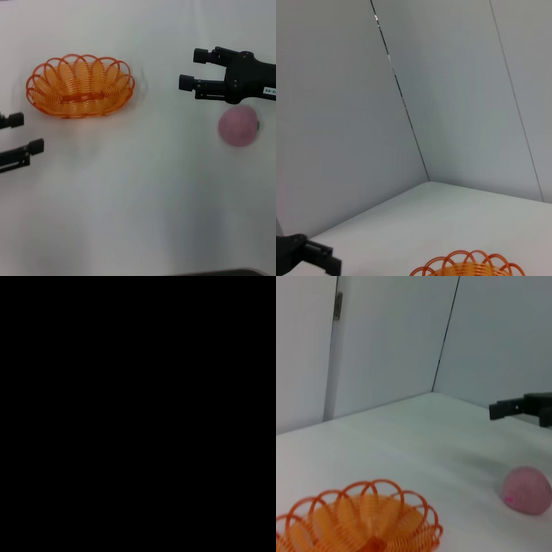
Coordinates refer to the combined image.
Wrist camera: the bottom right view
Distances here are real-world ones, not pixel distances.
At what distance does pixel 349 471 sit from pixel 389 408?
304mm

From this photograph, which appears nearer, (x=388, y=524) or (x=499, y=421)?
(x=388, y=524)

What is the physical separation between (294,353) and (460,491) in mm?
318

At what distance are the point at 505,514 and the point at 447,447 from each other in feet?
0.633

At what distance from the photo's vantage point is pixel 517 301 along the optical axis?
84.0 centimetres

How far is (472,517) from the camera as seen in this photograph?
44.1 cm

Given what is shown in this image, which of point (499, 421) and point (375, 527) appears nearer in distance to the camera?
point (375, 527)

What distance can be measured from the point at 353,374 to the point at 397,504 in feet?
1.191

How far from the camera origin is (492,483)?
53.5cm

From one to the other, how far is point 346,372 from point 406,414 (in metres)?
0.179

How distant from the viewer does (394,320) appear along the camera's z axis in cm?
71.3

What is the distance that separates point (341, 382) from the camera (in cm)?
63.7

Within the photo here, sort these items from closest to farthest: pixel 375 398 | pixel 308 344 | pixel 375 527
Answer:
pixel 375 527, pixel 308 344, pixel 375 398

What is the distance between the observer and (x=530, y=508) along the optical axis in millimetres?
466

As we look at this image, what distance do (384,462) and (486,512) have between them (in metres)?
0.166

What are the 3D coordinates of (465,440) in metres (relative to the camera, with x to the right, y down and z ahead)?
(0.100, 0.051, 0.683)

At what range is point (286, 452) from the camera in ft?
1.652

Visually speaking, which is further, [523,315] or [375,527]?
[523,315]

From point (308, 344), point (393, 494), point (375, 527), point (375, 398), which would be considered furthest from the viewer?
point (375, 398)

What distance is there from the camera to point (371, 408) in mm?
750

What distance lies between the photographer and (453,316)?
3.011 feet

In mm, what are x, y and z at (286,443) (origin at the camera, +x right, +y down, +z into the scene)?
(-192, 45, 529)

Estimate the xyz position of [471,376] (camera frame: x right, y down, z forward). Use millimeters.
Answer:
(152, -100, 932)
